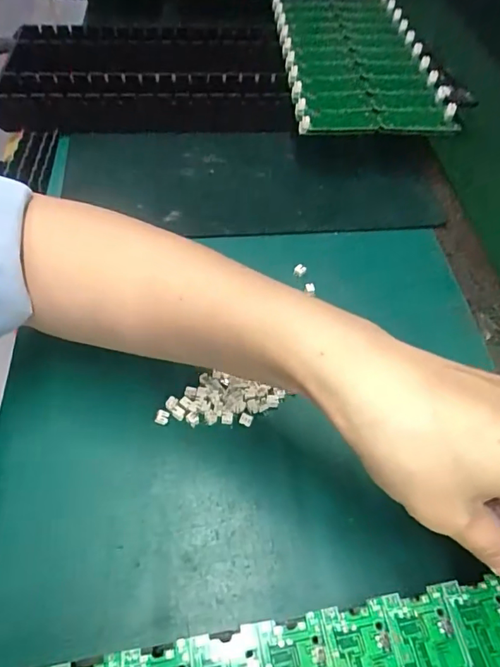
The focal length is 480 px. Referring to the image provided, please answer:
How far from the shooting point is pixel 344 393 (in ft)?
0.545

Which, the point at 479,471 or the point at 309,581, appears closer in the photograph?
the point at 479,471

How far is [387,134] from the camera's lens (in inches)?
15.43

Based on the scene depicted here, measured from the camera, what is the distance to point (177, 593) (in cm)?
22.3

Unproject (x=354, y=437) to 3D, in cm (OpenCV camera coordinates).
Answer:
(3.7, 3.7, 17.0)

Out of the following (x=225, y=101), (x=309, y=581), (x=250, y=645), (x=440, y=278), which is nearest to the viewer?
(x=250, y=645)

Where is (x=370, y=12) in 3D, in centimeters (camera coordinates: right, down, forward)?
(13.0, -34.8, 52.1)

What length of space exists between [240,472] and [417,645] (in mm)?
111

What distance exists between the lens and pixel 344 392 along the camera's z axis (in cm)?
16.6

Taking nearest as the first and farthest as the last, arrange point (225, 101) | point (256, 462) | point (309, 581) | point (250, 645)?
point (250, 645) < point (309, 581) < point (256, 462) < point (225, 101)

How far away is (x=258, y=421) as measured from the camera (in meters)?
0.276

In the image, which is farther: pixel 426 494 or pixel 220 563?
pixel 220 563

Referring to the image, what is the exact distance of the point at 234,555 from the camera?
9.24 inches

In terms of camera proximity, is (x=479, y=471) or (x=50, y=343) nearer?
(x=479, y=471)

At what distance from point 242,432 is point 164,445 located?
0.144 ft

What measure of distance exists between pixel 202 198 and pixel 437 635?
14.34 inches

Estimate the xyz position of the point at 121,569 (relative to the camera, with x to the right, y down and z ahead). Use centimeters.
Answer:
(-6.1, 11.3, 22.7)

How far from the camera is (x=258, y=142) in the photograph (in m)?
0.432

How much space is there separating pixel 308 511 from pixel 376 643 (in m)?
0.070

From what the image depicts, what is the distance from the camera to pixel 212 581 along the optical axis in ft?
0.746

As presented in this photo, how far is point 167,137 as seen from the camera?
44.3cm

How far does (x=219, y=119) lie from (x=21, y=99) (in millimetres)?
170
